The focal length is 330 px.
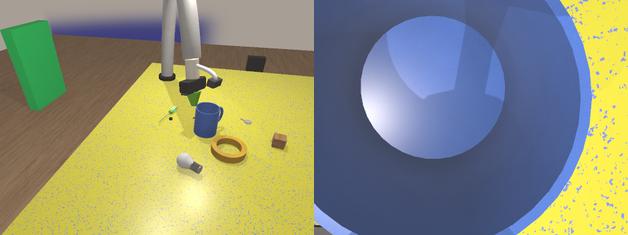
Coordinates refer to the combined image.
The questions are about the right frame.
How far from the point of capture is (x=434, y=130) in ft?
0.573

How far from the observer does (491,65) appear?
6.82 inches

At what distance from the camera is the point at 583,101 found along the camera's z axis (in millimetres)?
84

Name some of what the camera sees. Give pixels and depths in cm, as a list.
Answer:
- mug (416, 97): 17.1 cm

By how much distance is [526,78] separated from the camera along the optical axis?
5.18 inches

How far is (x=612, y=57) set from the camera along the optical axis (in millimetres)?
184

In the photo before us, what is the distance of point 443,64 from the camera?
0.171m

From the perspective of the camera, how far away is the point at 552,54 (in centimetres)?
9.6
